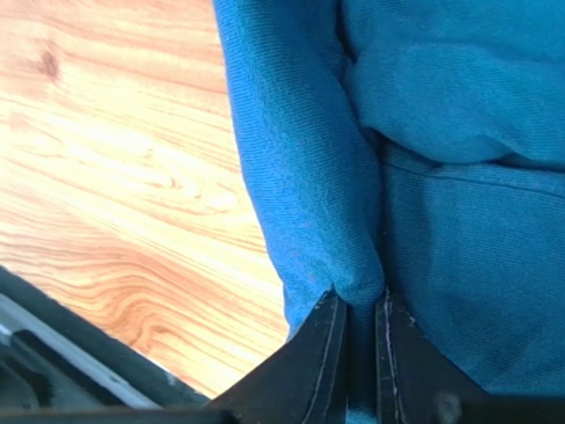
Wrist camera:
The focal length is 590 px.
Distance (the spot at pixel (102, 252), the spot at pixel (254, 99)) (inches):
6.1
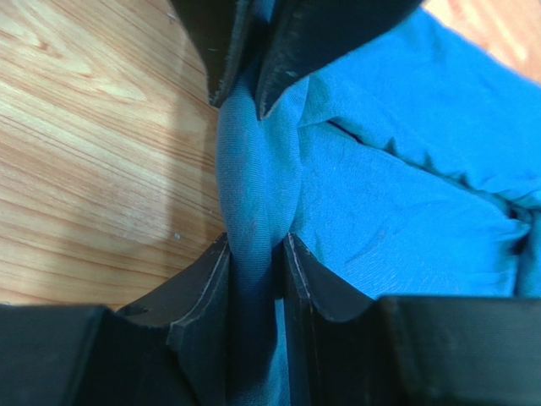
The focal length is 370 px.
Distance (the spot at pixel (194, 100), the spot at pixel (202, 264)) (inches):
2.8
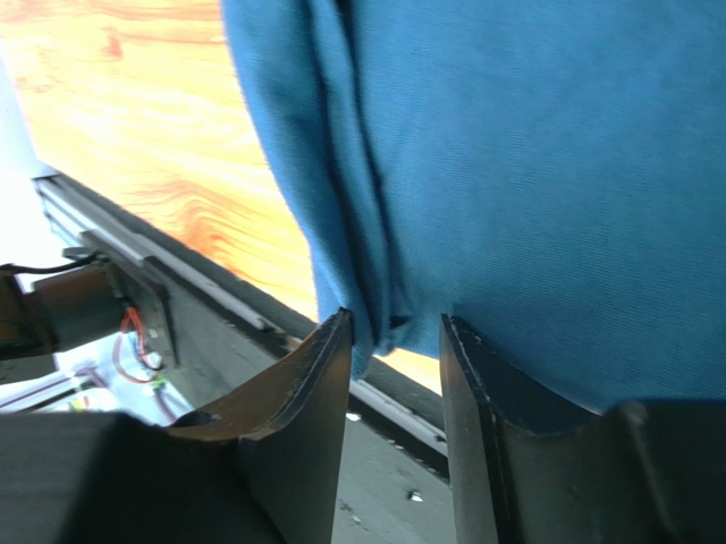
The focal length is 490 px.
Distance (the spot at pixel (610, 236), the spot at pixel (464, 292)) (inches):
1.8
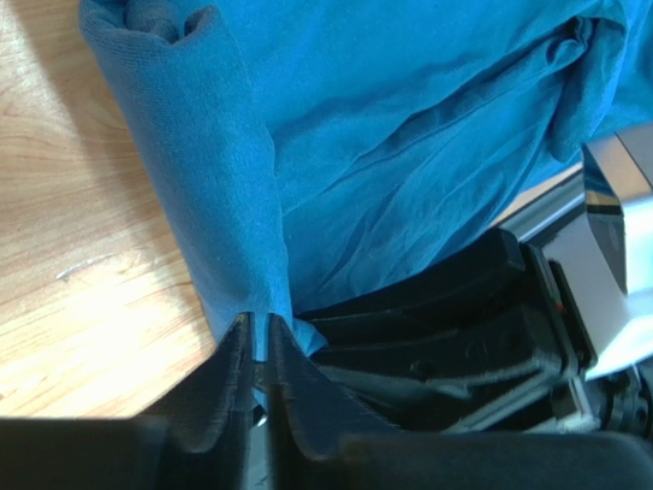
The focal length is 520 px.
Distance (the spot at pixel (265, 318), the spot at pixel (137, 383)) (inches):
3.8
